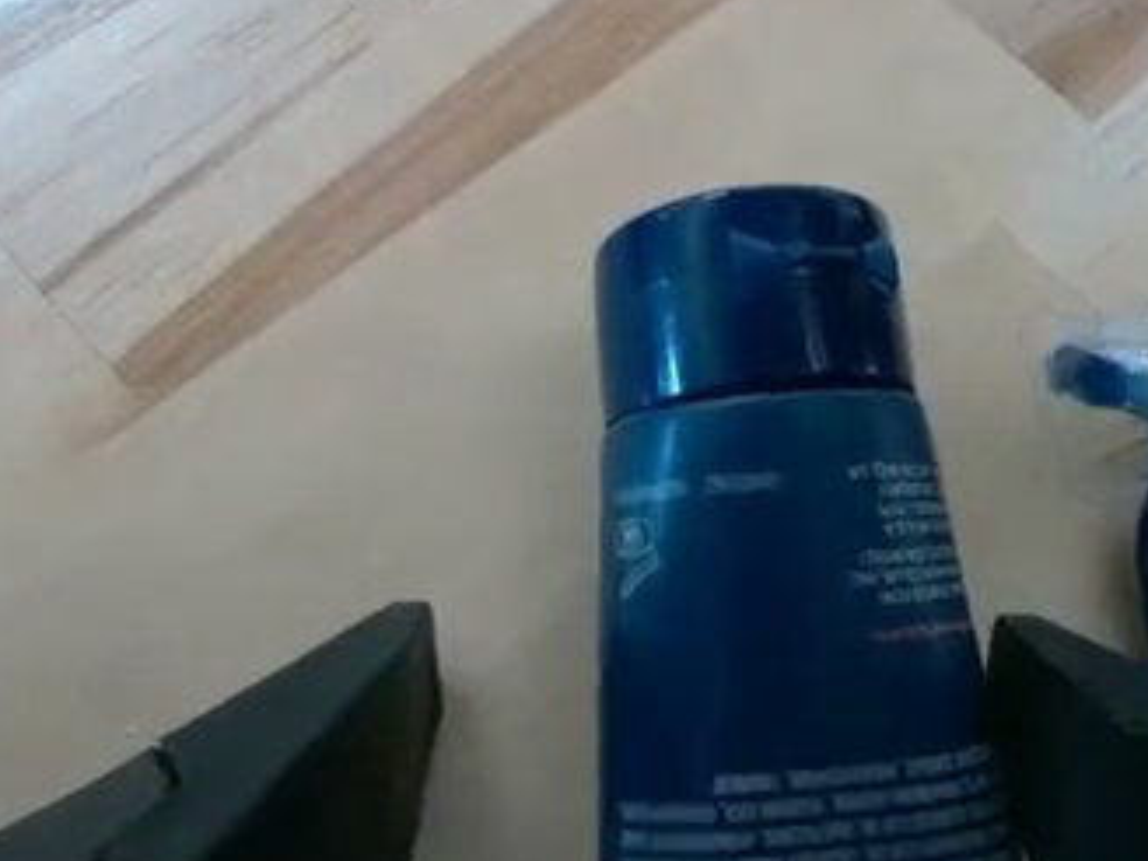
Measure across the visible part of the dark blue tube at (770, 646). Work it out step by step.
True size ≈ 3.0 cm
Endpoints: (601, 647), (979, 645)
Size in pixels = √((979 - 601)² + (647 - 645)²) = 378 px
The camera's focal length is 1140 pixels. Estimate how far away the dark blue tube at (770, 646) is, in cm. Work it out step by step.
Depth = focal length · true size / size in pixels = 1140 · 3.0 / 378 = 9.0 cm
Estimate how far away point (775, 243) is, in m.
0.092
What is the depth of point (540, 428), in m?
0.116
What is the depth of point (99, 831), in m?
0.065
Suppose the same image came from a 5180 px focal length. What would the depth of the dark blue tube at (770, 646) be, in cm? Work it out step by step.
Depth = focal length · true size / size in pixels = 5180 · 3.0 / 378 = 41.1 cm
